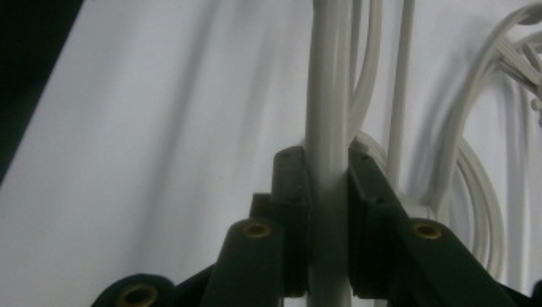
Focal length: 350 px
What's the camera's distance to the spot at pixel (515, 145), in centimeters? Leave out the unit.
26.5

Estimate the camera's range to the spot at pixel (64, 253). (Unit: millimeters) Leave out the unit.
146

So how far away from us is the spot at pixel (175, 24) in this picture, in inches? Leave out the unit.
7.5

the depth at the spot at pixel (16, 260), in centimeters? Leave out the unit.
14.0

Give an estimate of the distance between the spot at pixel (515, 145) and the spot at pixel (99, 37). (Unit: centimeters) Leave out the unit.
29.9

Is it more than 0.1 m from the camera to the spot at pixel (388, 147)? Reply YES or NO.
YES

